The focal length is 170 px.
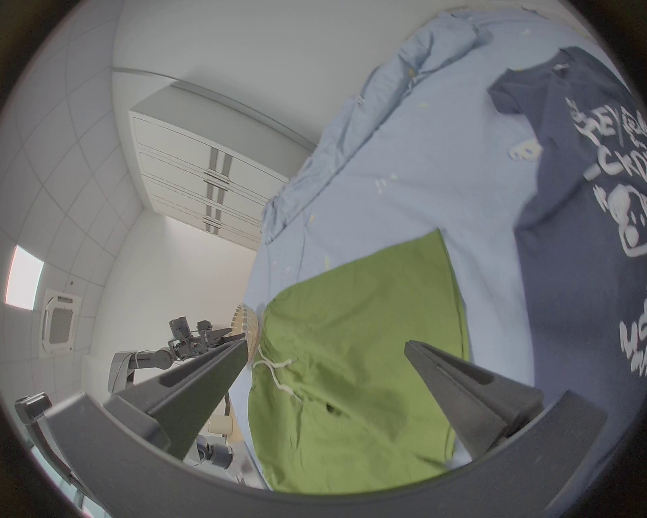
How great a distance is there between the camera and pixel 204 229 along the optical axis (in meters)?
2.13

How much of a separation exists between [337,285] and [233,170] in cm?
139.0

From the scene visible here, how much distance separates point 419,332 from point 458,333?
0.137 ft

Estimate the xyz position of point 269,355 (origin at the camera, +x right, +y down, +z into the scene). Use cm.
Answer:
(-14.2, 25.6, 41.4)

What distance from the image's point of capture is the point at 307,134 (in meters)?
1.37

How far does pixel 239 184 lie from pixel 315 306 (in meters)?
1.43

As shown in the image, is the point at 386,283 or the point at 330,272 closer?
the point at 386,283

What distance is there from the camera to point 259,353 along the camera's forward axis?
0.45 meters

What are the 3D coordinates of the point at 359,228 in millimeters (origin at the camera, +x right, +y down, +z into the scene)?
(67, -57, 321)

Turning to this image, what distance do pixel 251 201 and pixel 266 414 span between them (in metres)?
1.63

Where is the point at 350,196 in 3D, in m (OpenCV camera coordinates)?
(0.065, -0.148, 0.397)

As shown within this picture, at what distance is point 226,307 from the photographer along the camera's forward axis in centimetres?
320.8

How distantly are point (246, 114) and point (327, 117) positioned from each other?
0.73 m

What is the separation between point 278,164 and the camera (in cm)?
123.6

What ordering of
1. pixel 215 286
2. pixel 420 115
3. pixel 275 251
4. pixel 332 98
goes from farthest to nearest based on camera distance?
pixel 215 286, pixel 332 98, pixel 275 251, pixel 420 115

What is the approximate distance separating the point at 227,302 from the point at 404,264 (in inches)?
148.30

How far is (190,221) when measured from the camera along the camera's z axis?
1993 millimetres

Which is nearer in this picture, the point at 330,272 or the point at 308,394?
the point at 308,394

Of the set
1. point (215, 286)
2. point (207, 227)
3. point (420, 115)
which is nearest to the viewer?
point (420, 115)

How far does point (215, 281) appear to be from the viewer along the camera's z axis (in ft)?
10.31

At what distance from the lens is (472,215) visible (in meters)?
0.15

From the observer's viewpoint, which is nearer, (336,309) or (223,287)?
(336,309)

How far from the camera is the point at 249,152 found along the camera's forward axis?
3.668ft
